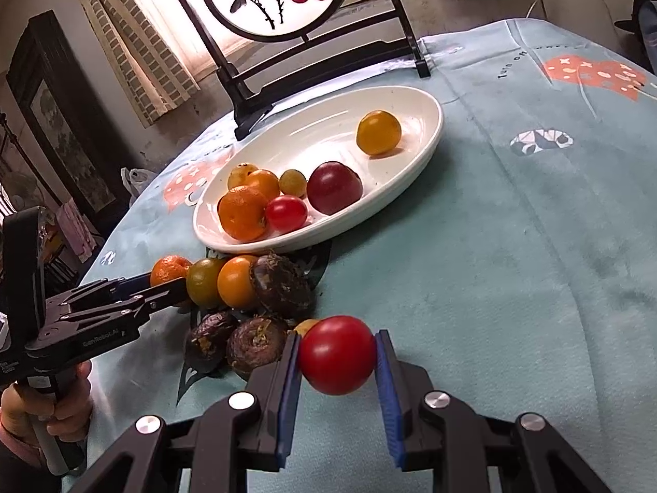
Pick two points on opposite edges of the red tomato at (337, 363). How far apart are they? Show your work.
True span ≈ 2.9 cm
Endpoints: (337, 315), (337, 394)
Span in pixels = 394 − 315 = 79 px
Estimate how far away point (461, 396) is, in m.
0.120
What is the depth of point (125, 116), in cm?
128.0
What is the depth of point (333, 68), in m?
0.493
